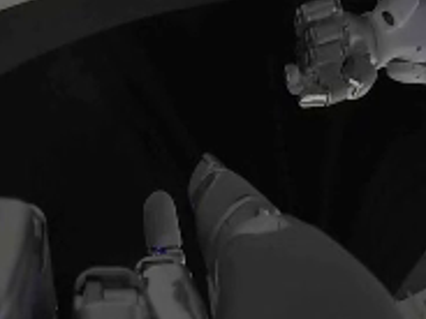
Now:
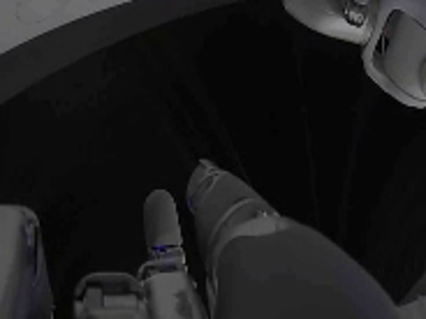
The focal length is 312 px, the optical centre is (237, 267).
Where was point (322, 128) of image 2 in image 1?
[297, 136]
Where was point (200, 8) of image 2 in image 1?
[161, 6]
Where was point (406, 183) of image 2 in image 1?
[385, 190]
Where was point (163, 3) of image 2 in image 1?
out of view
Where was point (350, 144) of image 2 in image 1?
[327, 152]
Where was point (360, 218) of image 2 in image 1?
[339, 230]
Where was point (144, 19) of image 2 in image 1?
[96, 16]
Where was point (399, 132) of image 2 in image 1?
[377, 137]
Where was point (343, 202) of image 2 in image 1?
[322, 214]
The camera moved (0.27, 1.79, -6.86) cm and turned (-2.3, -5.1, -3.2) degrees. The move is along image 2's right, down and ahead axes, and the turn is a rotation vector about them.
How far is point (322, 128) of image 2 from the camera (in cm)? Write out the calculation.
In image 1: (297, 136)
Lens distortion: too large to triangulate
Depth ~ 80.1 cm
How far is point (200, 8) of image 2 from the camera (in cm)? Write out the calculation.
In image 1: (161, 6)
Lens distortion: too large to triangulate
Depth ~ 49.3 cm
